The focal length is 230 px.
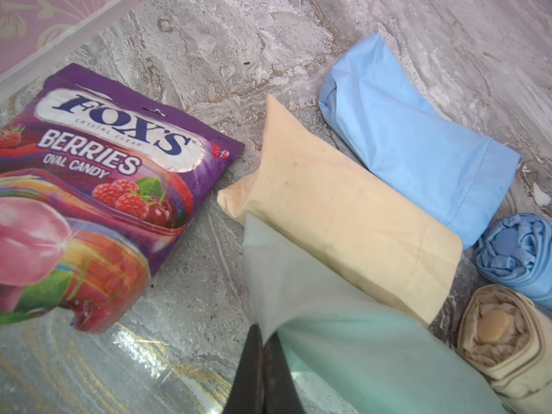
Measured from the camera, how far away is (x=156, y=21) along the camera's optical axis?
0.606 feet

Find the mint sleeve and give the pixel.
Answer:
(348, 344)

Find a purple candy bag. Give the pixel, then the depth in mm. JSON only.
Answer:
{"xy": [60, 200], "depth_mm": 98}

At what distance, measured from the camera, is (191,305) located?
0.15 metres

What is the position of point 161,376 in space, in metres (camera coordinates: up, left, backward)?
(-0.096, 0.069, -0.138)

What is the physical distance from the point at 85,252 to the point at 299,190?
10.8 centimetres

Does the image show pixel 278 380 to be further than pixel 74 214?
No

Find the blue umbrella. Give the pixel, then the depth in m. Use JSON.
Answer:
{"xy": [538, 261], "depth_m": 0.163}

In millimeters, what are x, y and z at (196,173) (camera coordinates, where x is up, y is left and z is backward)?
(19, 48, -136)

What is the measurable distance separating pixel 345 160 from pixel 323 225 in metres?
0.05

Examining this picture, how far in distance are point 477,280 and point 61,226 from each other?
0.917ft

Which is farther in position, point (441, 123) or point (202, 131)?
point (441, 123)

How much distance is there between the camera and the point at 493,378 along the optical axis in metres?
0.16

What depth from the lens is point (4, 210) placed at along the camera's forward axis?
0.09m

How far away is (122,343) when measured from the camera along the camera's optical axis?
13.7 centimetres

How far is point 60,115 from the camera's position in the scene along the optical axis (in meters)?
0.12

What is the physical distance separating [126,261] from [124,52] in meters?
0.16

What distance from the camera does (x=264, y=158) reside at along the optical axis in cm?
13.8

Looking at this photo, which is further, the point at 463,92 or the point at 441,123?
the point at 463,92

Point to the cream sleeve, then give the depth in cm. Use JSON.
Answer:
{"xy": [339, 221], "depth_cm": 14.7}

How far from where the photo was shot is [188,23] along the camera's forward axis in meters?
0.19
